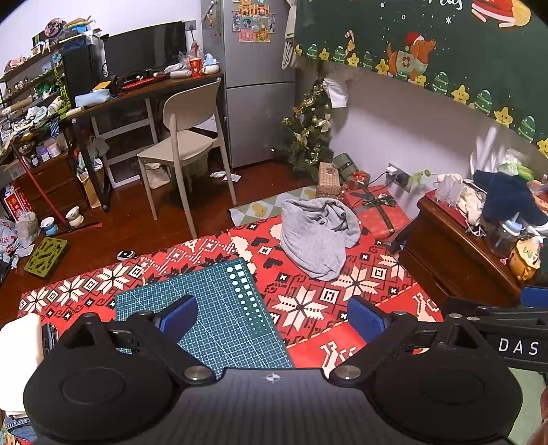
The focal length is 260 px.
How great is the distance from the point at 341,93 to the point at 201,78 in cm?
83.5

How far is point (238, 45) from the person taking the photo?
1199 mm

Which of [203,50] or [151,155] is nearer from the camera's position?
[151,155]

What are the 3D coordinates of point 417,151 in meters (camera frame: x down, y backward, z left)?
(-0.424, -1.042, -0.699)

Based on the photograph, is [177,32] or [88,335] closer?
[88,335]

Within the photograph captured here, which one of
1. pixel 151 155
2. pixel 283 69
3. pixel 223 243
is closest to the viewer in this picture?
pixel 223 243

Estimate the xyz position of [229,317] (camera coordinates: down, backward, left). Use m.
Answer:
(0.143, -0.449, 0.081)

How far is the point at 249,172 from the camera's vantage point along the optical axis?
178.2 centimetres

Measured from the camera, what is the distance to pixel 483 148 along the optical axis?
2.135ft

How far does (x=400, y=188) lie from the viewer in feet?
4.01

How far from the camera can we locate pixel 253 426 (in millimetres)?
42

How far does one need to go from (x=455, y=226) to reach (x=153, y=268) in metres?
0.86

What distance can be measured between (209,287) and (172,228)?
1006 mm

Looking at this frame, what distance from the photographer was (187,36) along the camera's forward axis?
4.631 ft

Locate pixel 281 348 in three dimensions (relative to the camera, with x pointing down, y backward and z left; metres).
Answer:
(0.185, -0.403, -0.013)

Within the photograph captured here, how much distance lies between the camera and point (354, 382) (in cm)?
5.6

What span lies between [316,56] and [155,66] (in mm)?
1193

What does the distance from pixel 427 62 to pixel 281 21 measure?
102.9 centimetres

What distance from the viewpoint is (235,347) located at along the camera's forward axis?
1.324 feet

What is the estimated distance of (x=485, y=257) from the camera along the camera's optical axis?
563mm

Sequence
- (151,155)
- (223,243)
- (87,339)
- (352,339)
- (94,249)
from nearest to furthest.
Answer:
(87,339), (352,339), (223,243), (151,155), (94,249)

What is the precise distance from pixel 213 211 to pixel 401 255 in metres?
1.05

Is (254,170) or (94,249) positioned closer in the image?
(94,249)
